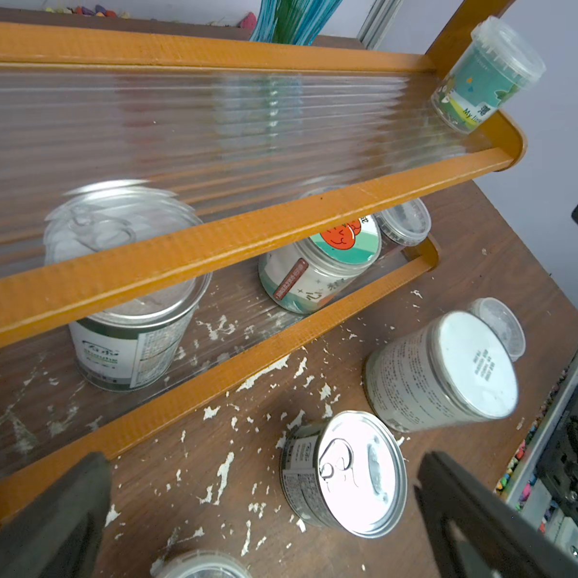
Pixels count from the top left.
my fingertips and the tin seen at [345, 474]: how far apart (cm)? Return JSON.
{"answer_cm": 15.9}

